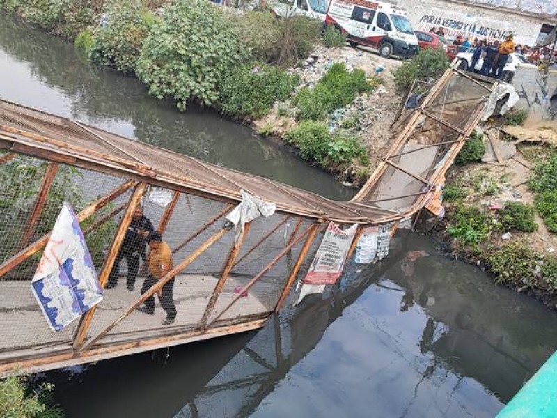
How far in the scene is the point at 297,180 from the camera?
46.0 feet

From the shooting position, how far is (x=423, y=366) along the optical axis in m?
7.50

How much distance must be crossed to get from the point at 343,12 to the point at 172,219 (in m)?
17.6

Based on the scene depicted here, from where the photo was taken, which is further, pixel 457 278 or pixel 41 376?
pixel 457 278

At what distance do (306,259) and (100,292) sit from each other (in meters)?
3.67

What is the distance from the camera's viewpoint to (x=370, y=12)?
20.2 m

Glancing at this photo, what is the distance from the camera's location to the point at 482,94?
1278 cm

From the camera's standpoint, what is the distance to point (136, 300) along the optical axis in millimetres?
4945

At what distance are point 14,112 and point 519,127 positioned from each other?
532 inches

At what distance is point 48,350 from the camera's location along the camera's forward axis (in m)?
4.38

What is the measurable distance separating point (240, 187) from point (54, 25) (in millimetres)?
24022

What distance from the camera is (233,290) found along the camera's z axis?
6676mm

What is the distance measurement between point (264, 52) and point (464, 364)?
14.4 metres

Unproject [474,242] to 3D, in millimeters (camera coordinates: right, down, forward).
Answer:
(4622, 796, 11031)

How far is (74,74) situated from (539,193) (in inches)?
691

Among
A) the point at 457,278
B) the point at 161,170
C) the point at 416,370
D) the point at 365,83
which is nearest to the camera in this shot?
the point at 161,170

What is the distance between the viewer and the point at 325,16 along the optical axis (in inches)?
851

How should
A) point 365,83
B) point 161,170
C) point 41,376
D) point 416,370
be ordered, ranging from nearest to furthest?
point 161,170 < point 41,376 < point 416,370 < point 365,83

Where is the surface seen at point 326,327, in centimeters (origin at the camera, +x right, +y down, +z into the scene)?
(80, 199, 788)

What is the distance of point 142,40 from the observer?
60.7 feet

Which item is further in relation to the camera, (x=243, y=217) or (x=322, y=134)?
(x=322, y=134)

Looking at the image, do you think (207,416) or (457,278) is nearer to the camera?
(207,416)

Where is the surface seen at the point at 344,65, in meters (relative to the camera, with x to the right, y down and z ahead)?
(2.52, -5.44, 17.70)
